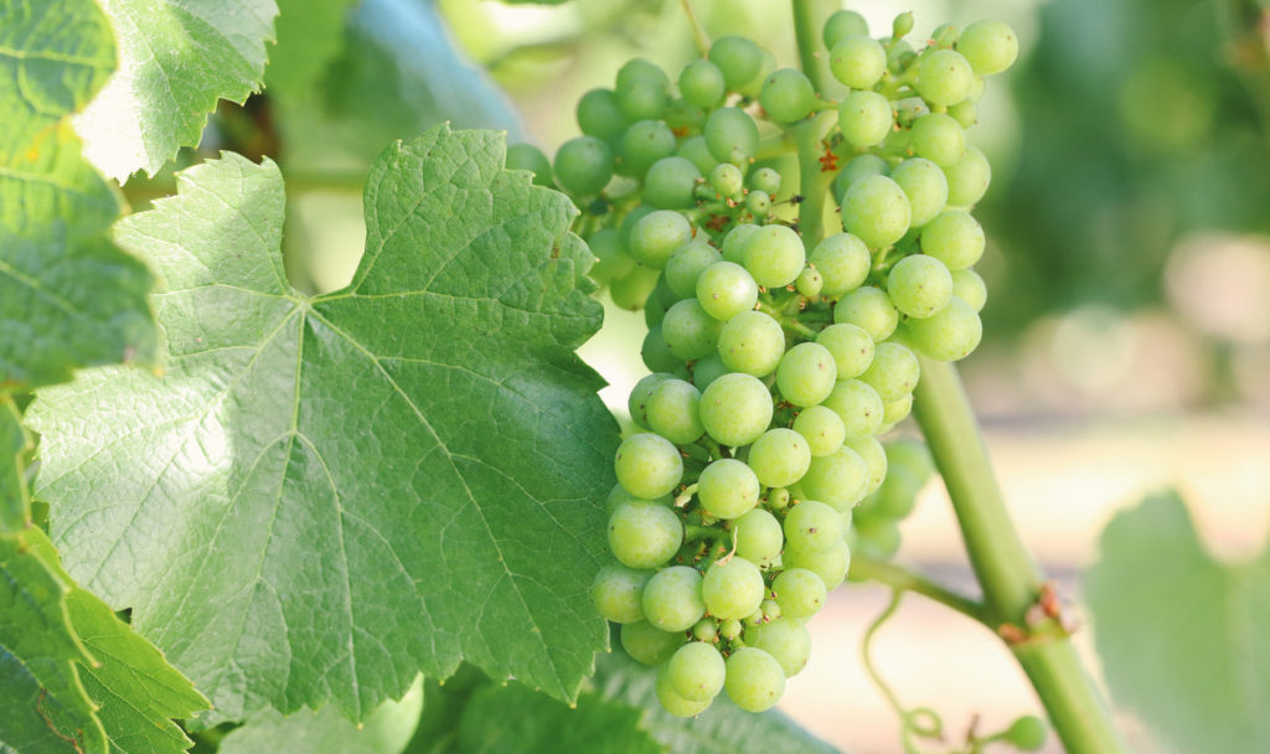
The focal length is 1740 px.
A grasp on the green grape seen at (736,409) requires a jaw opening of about 12 millimetres.
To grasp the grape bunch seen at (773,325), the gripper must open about 88 millimetres.
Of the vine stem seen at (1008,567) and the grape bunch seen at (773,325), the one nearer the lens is the grape bunch.
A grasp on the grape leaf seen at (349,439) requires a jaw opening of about 115 millimetres.
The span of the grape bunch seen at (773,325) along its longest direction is 124 millimetres.
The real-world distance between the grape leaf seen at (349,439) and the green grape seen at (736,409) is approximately 76 millimetres.
